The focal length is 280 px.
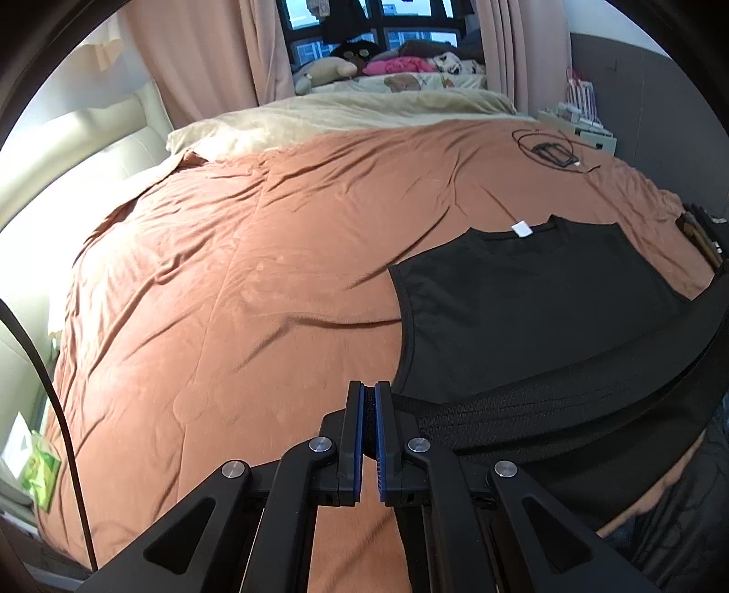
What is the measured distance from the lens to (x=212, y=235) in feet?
1.655

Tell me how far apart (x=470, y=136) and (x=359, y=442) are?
0.822m

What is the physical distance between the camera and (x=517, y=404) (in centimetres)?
12.3

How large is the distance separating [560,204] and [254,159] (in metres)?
0.815

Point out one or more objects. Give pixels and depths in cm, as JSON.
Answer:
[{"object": "black sleeveless shirt", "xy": [538, 310], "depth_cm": 26.7}, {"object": "orange-brown bedspread", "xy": [255, 274], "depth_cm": 39.2}]

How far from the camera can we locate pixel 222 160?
71.9cm

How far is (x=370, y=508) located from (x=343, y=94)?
4.024 ft

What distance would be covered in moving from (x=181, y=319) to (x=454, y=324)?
0.376 meters

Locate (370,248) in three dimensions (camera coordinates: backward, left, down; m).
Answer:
(-0.386, -0.007, -0.094)

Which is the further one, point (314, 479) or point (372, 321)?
point (372, 321)

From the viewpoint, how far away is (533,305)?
274 millimetres

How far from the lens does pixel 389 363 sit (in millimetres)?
261

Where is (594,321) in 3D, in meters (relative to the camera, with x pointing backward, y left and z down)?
(-0.244, -0.264, 0.007)

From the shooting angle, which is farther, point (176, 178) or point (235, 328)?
point (176, 178)

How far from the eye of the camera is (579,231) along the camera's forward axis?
0.339 metres

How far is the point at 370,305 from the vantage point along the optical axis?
1.024 feet

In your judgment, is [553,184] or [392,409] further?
[553,184]

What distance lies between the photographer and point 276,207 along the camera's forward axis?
537 millimetres
